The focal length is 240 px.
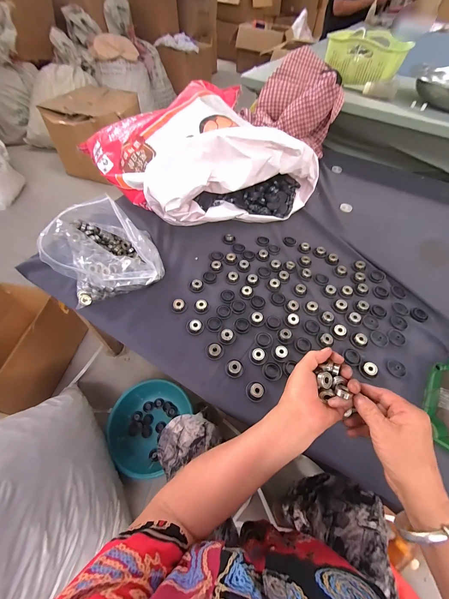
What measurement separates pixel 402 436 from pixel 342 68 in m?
1.02

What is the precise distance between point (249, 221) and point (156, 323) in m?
0.36

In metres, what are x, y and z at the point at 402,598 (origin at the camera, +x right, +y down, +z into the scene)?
(0.403, 0.676, 0.550)

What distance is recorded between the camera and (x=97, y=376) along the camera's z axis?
0.89m

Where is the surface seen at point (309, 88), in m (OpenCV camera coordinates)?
(0.247, -0.611, 0.707)

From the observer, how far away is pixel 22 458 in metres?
0.48

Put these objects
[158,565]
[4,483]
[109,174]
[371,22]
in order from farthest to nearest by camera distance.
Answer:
[371,22]
[109,174]
[4,483]
[158,565]

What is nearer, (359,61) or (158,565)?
(158,565)

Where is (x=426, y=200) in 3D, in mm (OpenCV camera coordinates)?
(636, -312, 767)

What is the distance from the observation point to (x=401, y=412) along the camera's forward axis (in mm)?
281

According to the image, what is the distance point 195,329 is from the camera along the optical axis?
469 mm

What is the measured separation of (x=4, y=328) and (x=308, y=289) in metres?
1.02

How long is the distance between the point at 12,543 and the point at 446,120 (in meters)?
1.40

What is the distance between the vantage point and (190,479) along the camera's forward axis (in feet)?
1.07

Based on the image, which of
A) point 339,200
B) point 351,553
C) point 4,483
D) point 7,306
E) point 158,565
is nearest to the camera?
point 158,565

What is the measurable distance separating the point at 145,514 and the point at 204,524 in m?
0.08

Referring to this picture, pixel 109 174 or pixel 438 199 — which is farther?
pixel 438 199

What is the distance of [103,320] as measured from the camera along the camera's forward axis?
1.626 feet

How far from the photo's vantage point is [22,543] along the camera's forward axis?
0.42 meters

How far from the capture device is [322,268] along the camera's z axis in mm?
587

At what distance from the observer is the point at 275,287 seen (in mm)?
541

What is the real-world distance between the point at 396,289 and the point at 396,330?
114 millimetres

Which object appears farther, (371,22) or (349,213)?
(371,22)
